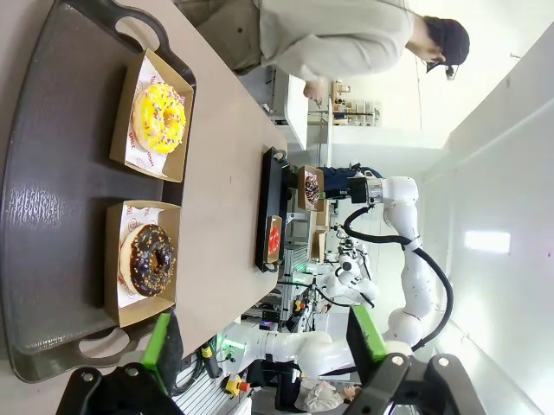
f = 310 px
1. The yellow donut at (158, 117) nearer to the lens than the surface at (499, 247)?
Yes
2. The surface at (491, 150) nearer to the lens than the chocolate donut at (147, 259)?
No
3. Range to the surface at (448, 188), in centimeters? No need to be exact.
It's roughly 408 centimeters from the lens.
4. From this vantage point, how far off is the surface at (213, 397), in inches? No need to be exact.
Somewhere near 40 inches.
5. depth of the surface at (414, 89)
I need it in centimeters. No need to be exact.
About 417 centimeters.
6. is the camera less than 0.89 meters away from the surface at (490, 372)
No
